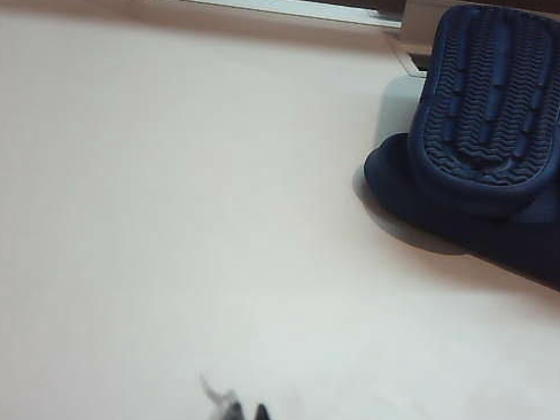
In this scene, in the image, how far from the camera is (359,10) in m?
0.669

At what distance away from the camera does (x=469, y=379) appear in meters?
0.249

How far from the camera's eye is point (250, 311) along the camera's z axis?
10.37 inches

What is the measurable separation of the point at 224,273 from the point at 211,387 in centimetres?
7.0

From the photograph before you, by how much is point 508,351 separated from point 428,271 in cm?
6.3

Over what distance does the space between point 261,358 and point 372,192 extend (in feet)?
0.549

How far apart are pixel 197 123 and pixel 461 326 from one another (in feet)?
0.808

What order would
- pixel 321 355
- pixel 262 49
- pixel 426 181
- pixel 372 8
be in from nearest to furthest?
1. pixel 321 355
2. pixel 426 181
3. pixel 262 49
4. pixel 372 8

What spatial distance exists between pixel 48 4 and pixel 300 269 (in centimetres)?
44.4

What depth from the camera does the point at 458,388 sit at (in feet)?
0.798

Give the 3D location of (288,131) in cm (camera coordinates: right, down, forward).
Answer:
(0.7, -6.4, 42.1)

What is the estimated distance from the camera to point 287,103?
0.459 meters

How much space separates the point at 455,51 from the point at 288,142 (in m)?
0.148

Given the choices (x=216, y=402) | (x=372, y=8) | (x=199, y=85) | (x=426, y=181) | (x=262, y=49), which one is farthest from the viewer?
(x=372, y=8)

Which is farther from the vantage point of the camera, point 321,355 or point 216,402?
point 321,355

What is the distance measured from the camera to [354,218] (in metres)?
0.340

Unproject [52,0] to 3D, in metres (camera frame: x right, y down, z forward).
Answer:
(-0.244, -0.224, 0.571)

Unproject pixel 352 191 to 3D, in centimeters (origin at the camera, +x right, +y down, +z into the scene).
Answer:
(5.1, -1.3, 36.5)

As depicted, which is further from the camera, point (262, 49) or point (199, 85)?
point (262, 49)

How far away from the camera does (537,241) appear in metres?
0.314

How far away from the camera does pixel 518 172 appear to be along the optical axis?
29.9 centimetres

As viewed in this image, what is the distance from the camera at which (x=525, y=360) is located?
0.263m

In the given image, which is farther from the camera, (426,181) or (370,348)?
(426,181)
